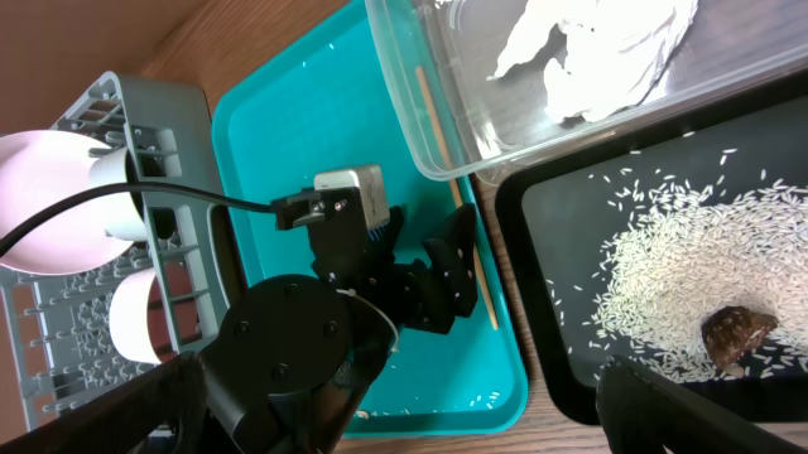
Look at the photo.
(1) How far must the jaws travel forward to reach the level of the shallow black rectangular plastic tray at pixel 753,121 (inches)?
Solution: 7.5 inches more.
(2) Compute the distance along the gripper's forward axis from the finger tips to the teal tray at pixel 304,120. Give it in inches.
Solution: About 14.9 inches, forward only.
(3) How far is the shallow black rectangular plastic tray at pixel 753,121 displaced sideways from the gripper fingers (inches)?
Solution: Estimate: 8.7 inches right.
